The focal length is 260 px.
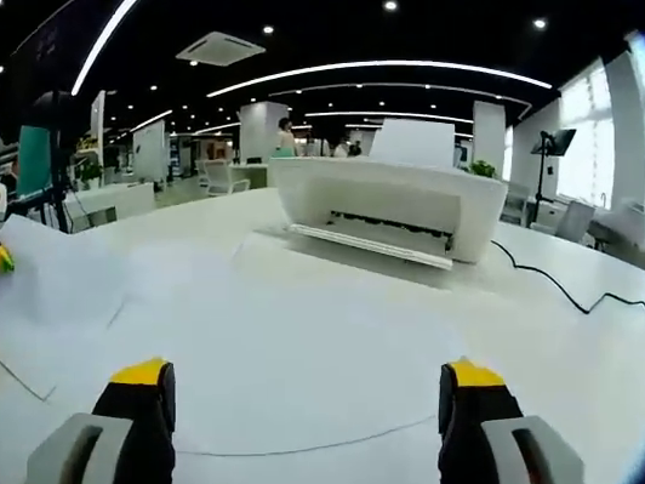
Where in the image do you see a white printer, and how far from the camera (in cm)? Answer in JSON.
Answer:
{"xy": [388, 205], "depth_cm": 44.3}

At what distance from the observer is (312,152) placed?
13.633 ft

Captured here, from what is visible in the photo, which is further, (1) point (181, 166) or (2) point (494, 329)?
(1) point (181, 166)

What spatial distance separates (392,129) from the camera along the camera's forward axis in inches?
25.62

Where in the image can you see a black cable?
(577,305)

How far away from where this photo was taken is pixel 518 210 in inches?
92.28

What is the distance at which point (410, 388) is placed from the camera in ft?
0.506

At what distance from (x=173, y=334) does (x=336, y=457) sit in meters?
0.172

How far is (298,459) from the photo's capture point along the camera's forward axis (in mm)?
101

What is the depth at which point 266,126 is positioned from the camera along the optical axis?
4873 mm

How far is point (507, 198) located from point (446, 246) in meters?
2.882

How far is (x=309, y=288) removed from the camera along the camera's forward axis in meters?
0.294

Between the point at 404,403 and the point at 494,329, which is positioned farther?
the point at 494,329

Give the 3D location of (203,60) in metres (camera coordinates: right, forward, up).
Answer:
(-1.665, 2.693, 2.664)

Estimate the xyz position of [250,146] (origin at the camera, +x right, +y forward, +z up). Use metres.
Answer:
(-1.498, 4.980, 2.040)

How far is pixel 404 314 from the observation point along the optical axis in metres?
0.246

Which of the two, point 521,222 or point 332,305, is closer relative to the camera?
point 332,305

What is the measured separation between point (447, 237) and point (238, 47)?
139.69 inches

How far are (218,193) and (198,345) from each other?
3545 mm
